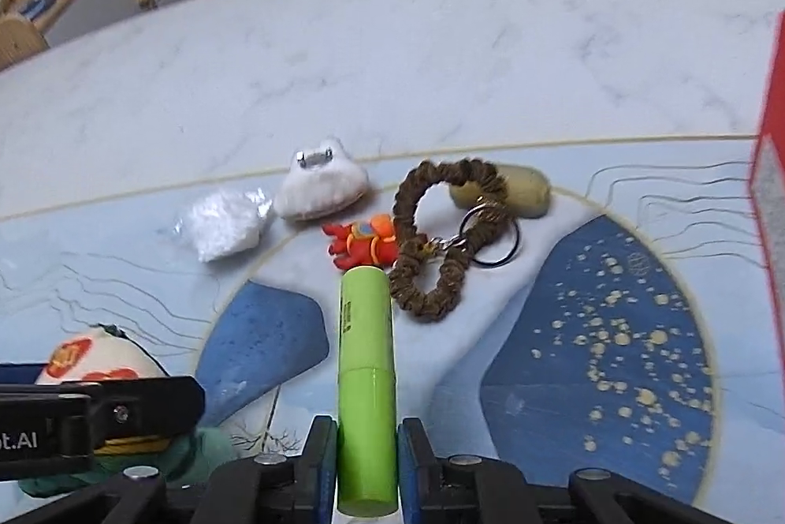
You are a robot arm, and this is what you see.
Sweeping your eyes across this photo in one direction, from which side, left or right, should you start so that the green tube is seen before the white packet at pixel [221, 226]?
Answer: right
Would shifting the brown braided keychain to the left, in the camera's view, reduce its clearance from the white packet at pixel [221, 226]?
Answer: yes
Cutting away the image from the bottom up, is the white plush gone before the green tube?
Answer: no
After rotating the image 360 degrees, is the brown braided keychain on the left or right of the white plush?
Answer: right
